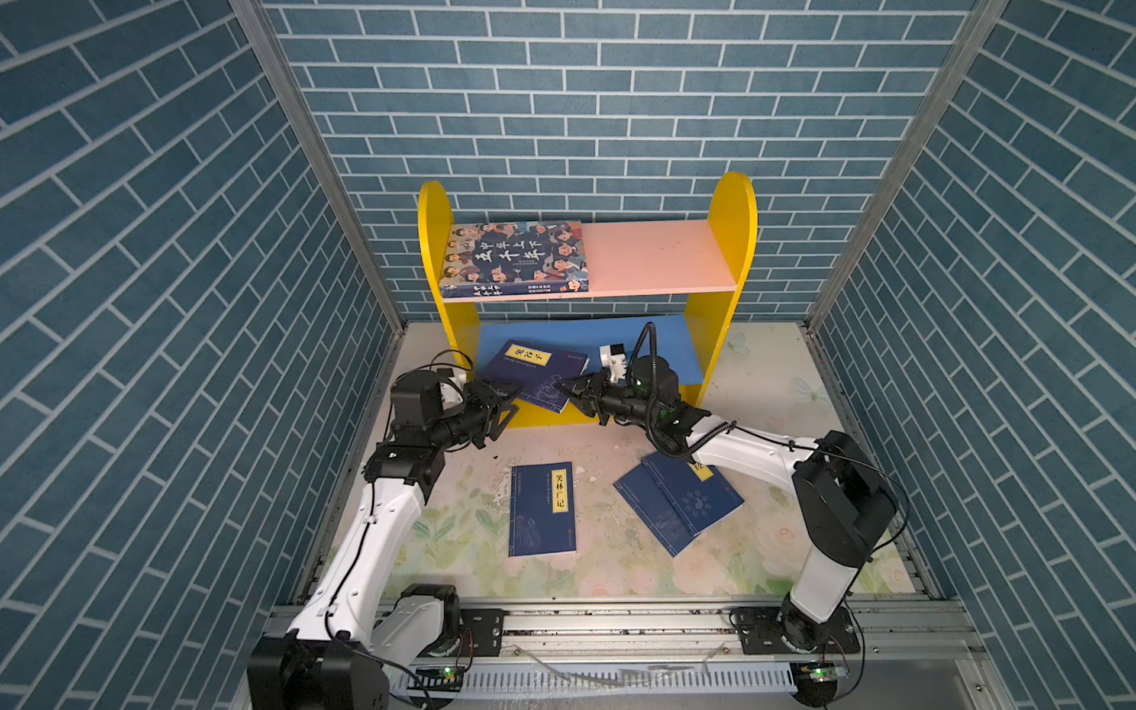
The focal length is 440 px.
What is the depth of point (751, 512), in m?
0.895
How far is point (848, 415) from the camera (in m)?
1.108
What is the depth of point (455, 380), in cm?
74.8
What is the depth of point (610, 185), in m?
0.971
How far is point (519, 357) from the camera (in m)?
0.869
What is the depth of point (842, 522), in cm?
47.4
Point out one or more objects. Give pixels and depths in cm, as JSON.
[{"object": "colourful illustrated history book", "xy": [482, 260], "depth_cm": 73.1}, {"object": "navy book", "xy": [542, 522], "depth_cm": 86.8}, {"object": "navy book under", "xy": [640, 486], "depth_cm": 92.1}]
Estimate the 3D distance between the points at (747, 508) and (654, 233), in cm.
58.2
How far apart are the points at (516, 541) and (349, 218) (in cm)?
80.9
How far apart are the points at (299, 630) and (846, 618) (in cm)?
82.9
